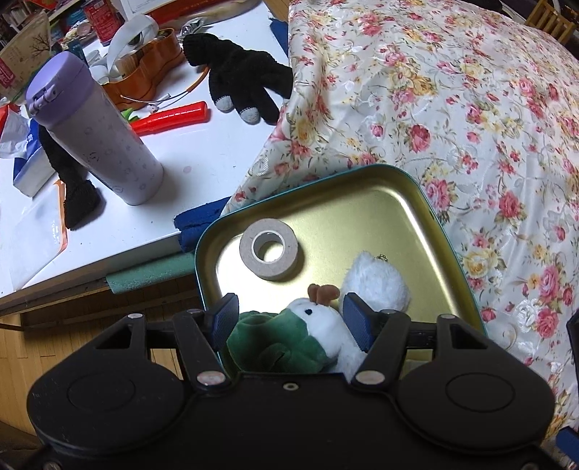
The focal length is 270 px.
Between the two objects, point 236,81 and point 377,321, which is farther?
point 236,81

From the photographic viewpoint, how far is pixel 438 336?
76 mm

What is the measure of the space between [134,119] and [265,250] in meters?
0.28

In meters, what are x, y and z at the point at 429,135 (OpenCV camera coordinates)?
(0.120, -0.088, 0.205)

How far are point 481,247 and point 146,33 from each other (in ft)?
1.55

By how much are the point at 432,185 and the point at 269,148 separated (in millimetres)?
142

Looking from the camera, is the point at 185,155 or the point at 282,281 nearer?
the point at 282,281

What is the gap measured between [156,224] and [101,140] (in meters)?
0.11

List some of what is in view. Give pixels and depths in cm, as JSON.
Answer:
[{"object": "white desk", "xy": [188, 152], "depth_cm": 28.4}, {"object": "tape roll", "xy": [269, 253], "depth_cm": 22.9}, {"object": "lilac bottle", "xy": [94, 127], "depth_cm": 16.0}]

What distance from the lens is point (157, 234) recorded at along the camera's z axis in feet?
0.84

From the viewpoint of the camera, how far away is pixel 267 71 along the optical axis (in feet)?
0.97

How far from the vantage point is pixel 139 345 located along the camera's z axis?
0.223 ft

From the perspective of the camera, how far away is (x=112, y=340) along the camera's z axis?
0.236 feet

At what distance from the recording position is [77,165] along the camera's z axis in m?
0.27

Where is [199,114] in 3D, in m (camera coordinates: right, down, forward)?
(-0.111, -0.145, 0.289)

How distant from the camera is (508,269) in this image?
0.16 m

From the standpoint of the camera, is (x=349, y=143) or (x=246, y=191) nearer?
(x=246, y=191)

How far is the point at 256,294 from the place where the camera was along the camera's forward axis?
8.73 inches
